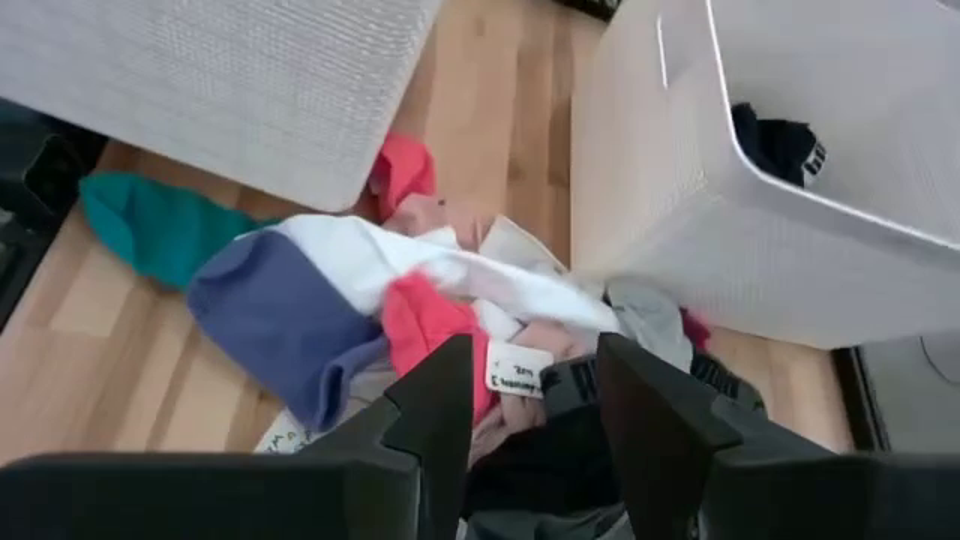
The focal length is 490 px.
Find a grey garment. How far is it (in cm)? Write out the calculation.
Pixel: (648, 312)
Endpoints: (606, 290), (691, 346)
Size in pixels = √((691 - 606)² + (346 - 290)²) = 102 px
Actual size ≈ 7.6 cm
Depth = focal length · actual size / size in pixels = 490 · 7.6 / 102 = 36.5 cm
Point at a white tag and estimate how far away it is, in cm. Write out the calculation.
Pixel: (518, 362)
Endpoints: (512, 393), (521, 347)
Size in pixels = √((521 - 512)² + (393 - 347)²) = 47 px
Actual size ≈ 3.2 cm
Depth = focal length · actual size / size in pixels = 490 · 3.2 / 47 = 33.4 cm
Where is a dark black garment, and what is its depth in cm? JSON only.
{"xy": [548, 474], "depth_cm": 26.9}
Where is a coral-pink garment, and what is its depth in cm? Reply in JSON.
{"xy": [425, 317], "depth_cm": 32.8}
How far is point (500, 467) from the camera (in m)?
0.279
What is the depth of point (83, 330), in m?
0.309
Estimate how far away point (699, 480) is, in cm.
6.2
